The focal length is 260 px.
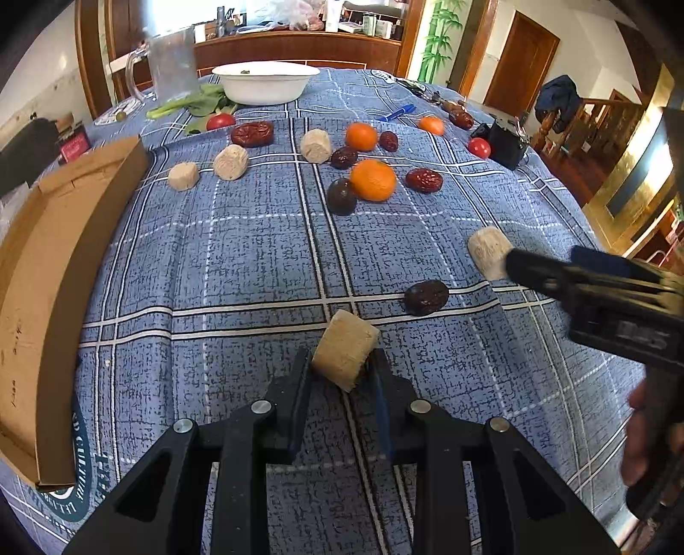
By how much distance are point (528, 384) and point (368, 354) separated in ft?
0.371

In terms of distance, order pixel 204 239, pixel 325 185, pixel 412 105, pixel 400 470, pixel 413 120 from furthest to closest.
1. pixel 412 105
2. pixel 413 120
3. pixel 325 185
4. pixel 204 239
5. pixel 400 470

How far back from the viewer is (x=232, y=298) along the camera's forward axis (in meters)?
0.141

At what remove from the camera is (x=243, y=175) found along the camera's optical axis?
200mm

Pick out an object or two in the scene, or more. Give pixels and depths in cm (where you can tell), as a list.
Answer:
- dark date [426,297]: 13.6 cm
- empty cardboard tray [38,273]
- white bowl [264,82]: 23.8 cm
- clear jug [169,64]

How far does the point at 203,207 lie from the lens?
173 mm

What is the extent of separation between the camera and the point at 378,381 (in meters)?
0.093

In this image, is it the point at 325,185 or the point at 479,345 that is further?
the point at 325,185

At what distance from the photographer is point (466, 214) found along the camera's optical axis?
0.673 feet

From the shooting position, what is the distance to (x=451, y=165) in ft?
0.816

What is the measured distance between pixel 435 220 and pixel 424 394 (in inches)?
5.22

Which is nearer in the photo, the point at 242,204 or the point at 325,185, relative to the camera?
the point at 242,204

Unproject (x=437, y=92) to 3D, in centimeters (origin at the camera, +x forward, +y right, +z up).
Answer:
(41.4, 20.3, 41.2)

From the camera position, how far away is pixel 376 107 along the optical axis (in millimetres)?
318

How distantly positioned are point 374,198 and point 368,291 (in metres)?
0.076

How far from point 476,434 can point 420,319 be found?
0.285 feet

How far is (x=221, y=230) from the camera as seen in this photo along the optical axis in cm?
16.4

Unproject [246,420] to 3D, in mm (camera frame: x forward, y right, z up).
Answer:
(69, -29, -41)
